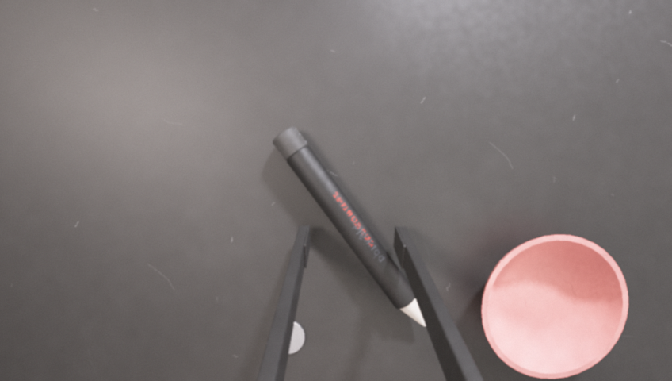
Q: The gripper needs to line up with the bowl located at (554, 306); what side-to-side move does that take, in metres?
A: 0.126 right
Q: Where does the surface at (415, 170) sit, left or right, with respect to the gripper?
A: right
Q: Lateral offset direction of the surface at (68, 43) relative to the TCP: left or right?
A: left
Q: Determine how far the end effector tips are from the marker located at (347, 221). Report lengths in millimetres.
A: 14
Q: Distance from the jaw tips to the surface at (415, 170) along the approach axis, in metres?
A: 0.018
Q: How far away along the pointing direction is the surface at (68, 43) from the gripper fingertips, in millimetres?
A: 32
